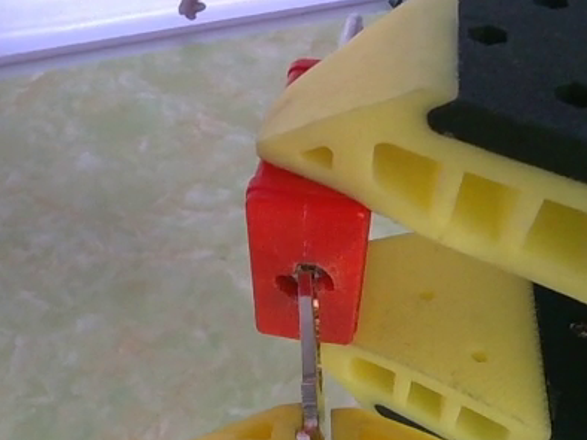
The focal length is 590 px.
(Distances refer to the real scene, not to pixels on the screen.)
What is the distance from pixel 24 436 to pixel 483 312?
1.129 ft

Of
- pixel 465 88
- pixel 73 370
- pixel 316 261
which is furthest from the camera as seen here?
pixel 73 370

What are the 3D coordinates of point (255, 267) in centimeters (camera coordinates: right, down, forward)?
(-0.7, 0.9, 10.6)

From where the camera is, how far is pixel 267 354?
43.9cm

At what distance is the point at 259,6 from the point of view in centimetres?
68.5

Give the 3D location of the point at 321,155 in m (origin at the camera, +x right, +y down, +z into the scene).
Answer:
(0.004, -0.010, 0.093)

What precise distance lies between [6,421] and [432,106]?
1.264 feet

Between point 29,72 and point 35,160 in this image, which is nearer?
point 35,160

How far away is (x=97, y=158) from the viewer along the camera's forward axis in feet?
1.667

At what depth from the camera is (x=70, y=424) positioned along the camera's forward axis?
0.381m

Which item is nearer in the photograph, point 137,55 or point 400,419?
point 400,419

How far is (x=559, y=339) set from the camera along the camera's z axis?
11.7 cm

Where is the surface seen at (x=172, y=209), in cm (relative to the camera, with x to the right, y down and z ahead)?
(-10.1, -0.9, 49.5)

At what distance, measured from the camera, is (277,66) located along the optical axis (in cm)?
63.4

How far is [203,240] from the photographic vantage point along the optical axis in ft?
1.588

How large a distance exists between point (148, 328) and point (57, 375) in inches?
2.63

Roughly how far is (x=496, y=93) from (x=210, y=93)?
0.536 metres

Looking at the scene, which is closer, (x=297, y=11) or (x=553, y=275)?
(x=553, y=275)

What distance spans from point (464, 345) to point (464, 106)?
0.061m

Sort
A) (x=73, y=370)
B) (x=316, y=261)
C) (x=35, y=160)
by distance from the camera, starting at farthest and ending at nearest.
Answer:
1. (x=35, y=160)
2. (x=73, y=370)
3. (x=316, y=261)

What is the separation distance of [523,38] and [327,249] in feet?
0.147

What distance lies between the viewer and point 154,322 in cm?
43.4

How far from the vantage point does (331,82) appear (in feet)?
0.308
